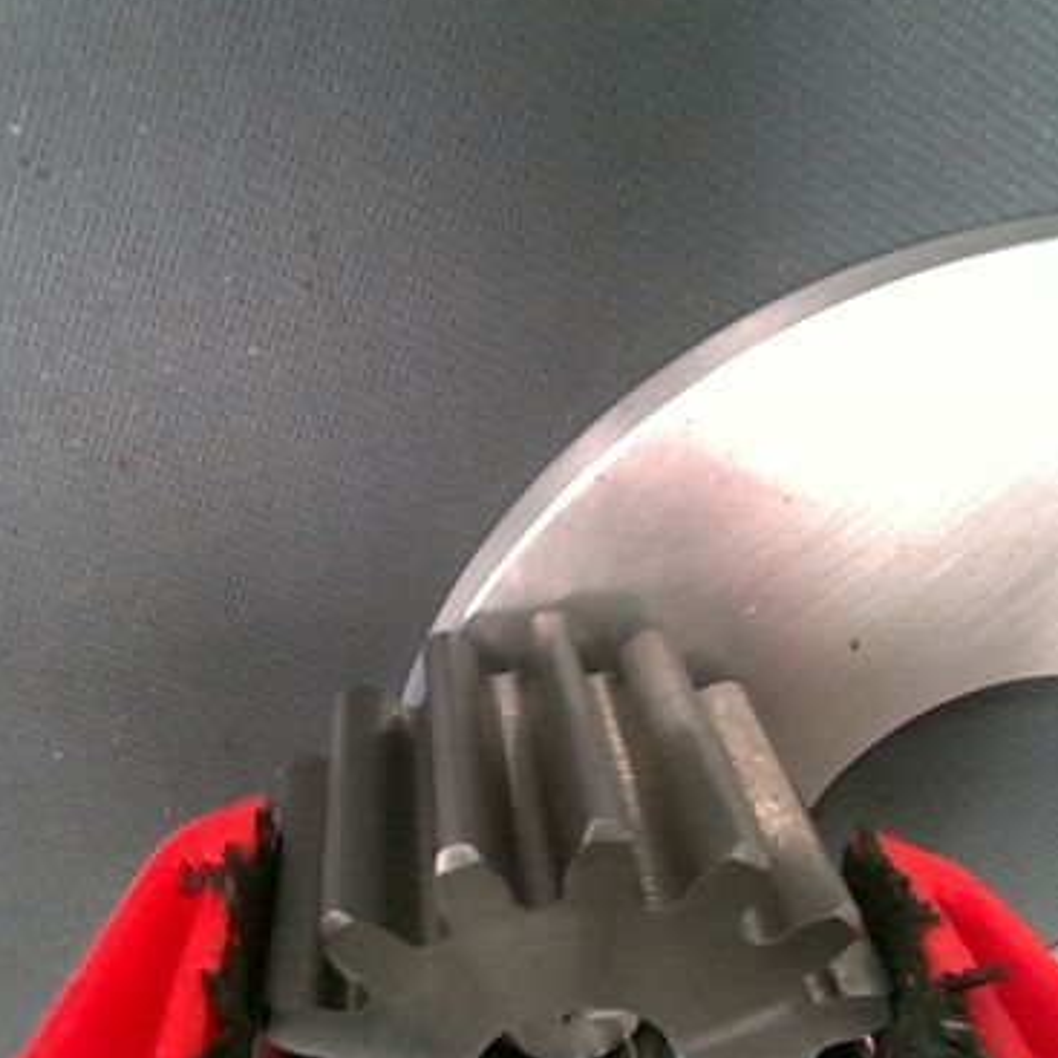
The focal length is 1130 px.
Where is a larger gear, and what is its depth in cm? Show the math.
Pixel: (569, 964)
Endpoints: (277, 921), (870, 958)
Span in pixels = √((870 - 277)² + (958 - 921)²) = 594 px
Real span ≈ 4.4 cm
Depth = focal length · real span / span in pixels = 1130 · 4.4 / 594 = 8.4 cm
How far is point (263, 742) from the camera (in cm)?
11.7
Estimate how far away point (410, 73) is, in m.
0.089
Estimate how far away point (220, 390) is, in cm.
9.9
